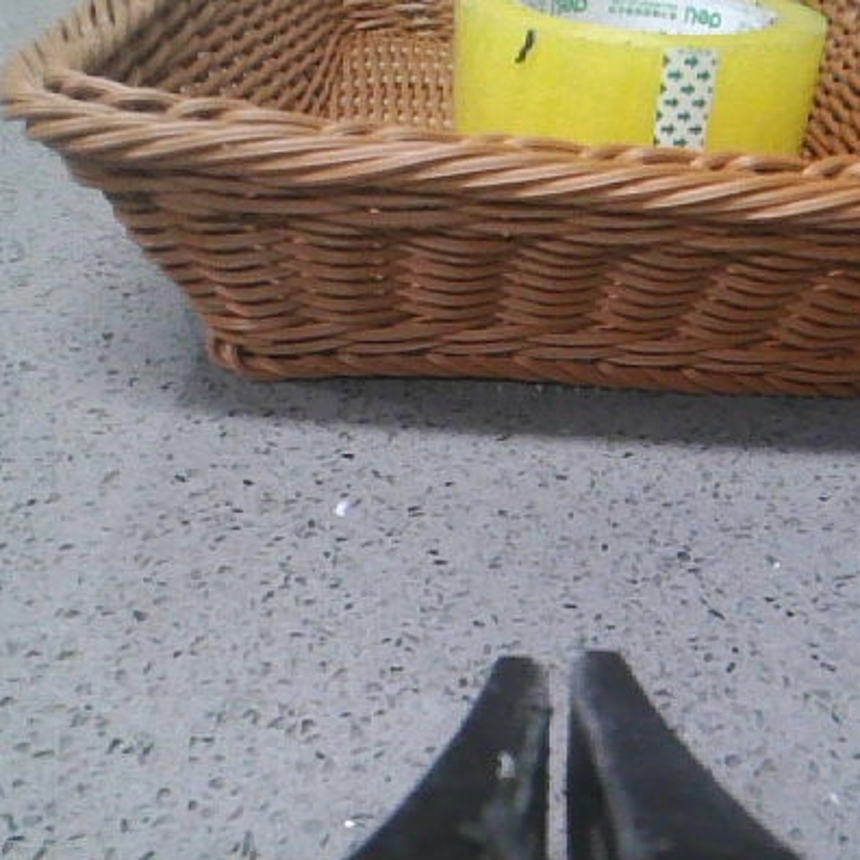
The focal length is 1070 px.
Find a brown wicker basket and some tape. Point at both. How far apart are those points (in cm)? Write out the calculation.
Brown wicker basket: pixel (268, 142), depth ≈ 18.7 cm
Tape: pixel (698, 74), depth ≈ 27.9 cm
Gap in the image plane ≈ 9.8 cm
Depth gap = 27.9 - 18.7 = 9.2 cm
Total distance = sqrt(gap in the image plane^2 + depth gap^2) = sqrt(9.8^2 + 9.2^2) = 13.4 cm
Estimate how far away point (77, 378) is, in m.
0.24
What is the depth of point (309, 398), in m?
0.25
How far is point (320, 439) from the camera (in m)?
0.23
